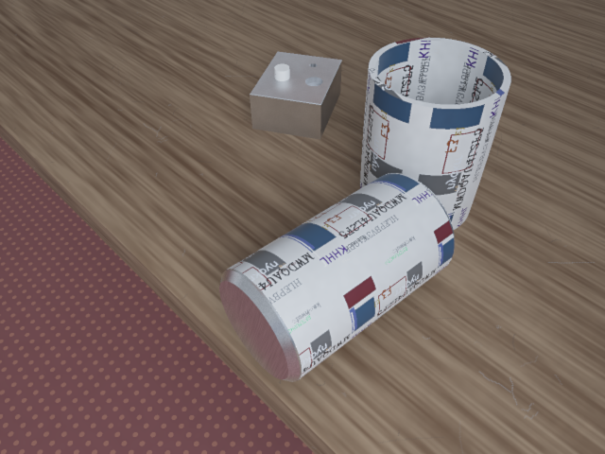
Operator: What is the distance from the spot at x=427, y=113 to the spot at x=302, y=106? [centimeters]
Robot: 15
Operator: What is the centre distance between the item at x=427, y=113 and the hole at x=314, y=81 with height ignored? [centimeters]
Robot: 13
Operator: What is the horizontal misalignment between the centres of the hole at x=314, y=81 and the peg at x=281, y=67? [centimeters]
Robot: 3
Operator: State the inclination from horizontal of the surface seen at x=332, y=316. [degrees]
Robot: 59
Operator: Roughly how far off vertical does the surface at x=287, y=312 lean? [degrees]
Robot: 56
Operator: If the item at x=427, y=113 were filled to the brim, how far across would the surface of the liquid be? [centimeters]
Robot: 7
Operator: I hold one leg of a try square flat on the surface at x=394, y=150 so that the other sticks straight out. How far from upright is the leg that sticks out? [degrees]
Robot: 89
